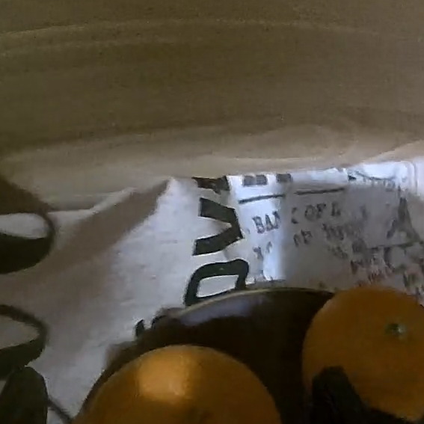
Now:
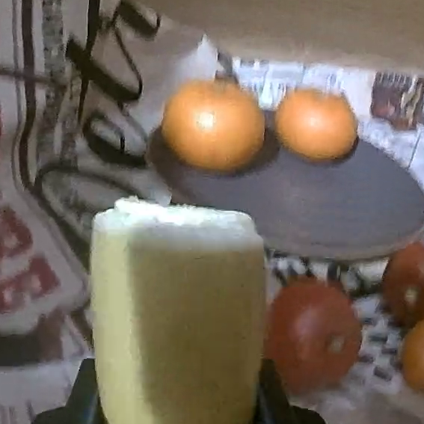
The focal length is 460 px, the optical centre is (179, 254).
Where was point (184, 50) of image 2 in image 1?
[128, 226]
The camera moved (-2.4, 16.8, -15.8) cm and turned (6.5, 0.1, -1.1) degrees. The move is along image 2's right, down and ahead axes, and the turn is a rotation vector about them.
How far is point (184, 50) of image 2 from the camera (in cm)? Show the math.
In image 1: (128, 226)
Lens distortion: too large to triangulate
Estimated depth: about 33.4 cm
